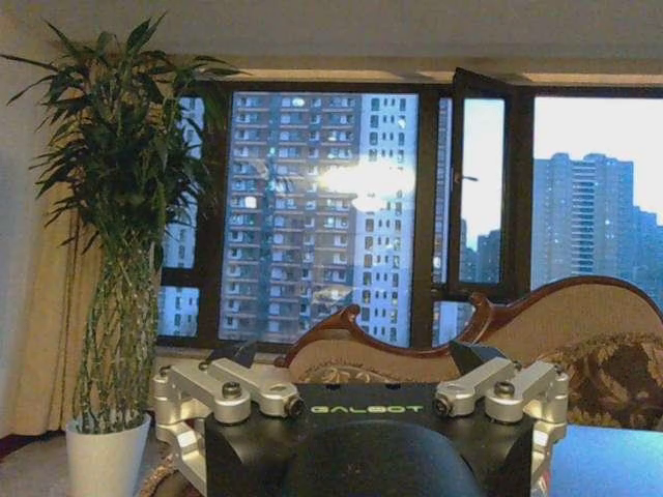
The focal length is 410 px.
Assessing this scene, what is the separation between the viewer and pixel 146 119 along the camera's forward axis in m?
1.58

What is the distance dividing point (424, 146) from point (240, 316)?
1.45 metres

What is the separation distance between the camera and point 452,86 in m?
2.35

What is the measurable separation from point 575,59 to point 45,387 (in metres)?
3.07

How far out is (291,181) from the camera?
2.41 m

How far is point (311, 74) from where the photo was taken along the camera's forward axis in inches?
90.63

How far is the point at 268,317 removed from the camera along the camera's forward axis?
2.38m

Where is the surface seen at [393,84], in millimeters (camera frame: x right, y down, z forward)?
(347, -985, 2387)

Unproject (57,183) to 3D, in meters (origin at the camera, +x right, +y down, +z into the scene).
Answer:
(-1.333, -0.336, 1.971)

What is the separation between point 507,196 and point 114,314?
6.758 ft

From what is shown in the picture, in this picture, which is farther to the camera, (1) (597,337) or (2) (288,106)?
(2) (288,106)

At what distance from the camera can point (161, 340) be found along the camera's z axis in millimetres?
2325

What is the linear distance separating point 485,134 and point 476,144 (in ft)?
0.28

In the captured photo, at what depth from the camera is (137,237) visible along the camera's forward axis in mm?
1582

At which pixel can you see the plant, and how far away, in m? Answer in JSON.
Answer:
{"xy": [119, 238], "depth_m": 1.557}

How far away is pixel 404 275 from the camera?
237.0 cm

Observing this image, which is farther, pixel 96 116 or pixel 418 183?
pixel 418 183
